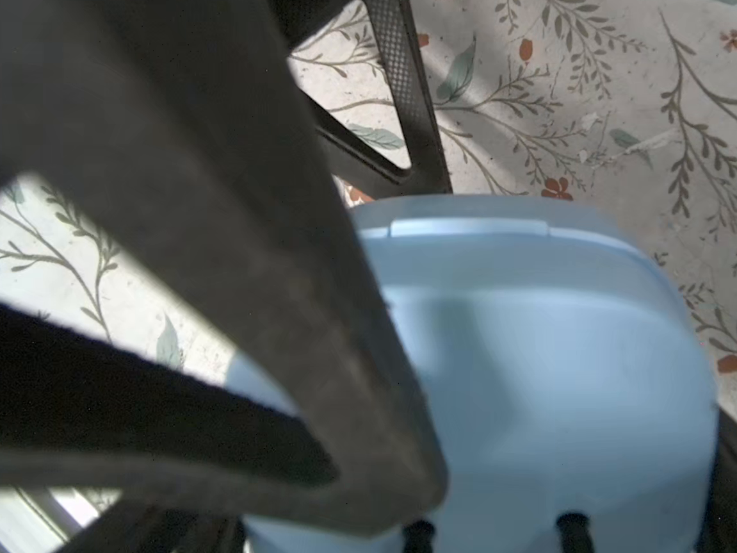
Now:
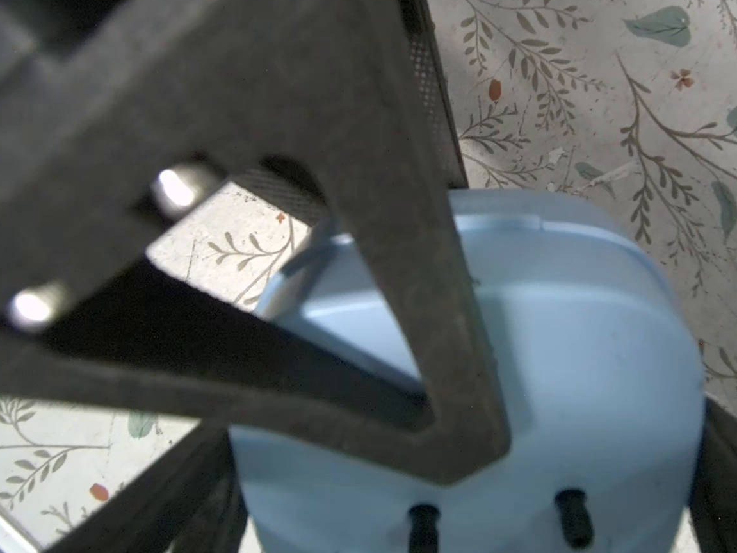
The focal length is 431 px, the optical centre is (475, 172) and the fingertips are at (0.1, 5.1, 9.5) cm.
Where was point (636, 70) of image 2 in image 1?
[681, 30]
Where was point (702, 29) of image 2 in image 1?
out of view
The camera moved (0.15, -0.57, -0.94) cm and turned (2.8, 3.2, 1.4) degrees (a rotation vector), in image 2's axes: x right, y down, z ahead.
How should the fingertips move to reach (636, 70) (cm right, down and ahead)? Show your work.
Match in image 1: (681, 30)
Lens distortion: small, but non-square pixels can throw off triangulation
Depth by eye ~ 21.6 cm
Right of the camera ~ 8.1 cm
Down from the camera ~ -4.8 cm
From the fingertips = (right, down, depth) - fingertips = (8.1, -4.8, 21.6) - (0.1, 5.1, 9.5) = (8.0, -9.9, 12.1) cm
Between the fingers? no
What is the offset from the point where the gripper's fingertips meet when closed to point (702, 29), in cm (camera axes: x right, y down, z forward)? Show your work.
Match in image 1: out of view, so can't triangulate
Depth by eye ~ 22.0 cm
Right of the camera ~ 11.7 cm
Down from the camera ~ -6.8 cm
From the fingertips = (right, down, depth) - fingertips = (11.7, -6.8, 22.0) - (0.1, 5.1, 9.5) = (11.6, -11.9, 12.5) cm
Between the fingers? no
